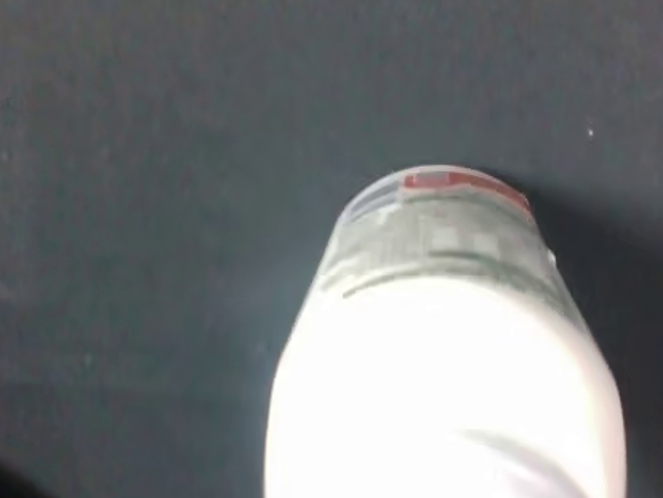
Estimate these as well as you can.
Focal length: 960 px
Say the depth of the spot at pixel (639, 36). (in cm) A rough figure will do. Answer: 23
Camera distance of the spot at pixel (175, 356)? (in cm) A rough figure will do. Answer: 26
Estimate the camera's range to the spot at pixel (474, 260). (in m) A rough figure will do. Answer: 0.15
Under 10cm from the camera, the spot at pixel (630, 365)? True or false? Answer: False
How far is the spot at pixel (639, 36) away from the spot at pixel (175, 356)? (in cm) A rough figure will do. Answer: 14
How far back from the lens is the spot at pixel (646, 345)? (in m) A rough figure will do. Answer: 0.25
